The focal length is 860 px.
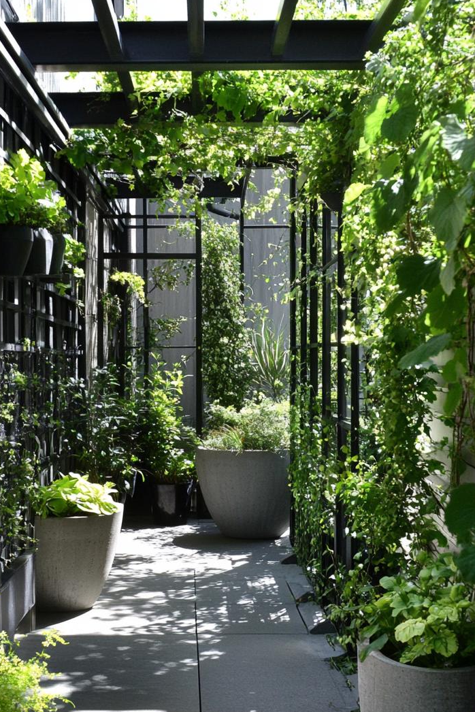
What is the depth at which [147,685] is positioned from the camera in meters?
3.59

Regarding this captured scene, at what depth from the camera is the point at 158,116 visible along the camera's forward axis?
498 cm

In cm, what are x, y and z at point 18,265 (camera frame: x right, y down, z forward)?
(-84, -35, 329)

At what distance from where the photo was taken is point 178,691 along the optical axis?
3.52 metres

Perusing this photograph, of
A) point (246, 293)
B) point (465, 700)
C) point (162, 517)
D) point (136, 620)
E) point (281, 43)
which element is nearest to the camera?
point (465, 700)

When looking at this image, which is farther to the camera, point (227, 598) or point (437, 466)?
point (227, 598)

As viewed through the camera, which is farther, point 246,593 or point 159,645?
point 246,593

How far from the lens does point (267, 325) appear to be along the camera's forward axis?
345 inches

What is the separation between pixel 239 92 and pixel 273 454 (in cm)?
277

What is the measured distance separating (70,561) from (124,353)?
3471 mm

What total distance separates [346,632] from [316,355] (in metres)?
1.88

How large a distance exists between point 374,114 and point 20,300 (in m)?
2.58

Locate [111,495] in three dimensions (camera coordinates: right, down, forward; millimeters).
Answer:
(-896, 992, 6145)

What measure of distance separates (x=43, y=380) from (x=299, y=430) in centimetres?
159

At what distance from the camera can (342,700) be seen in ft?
11.2

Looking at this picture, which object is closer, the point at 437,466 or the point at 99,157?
the point at 437,466

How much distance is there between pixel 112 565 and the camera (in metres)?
5.72

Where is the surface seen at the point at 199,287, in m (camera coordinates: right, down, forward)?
(-0.34, -0.61, 7.68)

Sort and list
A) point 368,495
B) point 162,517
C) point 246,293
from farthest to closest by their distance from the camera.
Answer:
point 246,293 > point 162,517 > point 368,495

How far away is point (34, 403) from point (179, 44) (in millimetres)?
1918

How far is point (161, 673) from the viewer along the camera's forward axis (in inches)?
147

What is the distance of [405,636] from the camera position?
2.38 m

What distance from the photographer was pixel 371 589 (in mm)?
3123
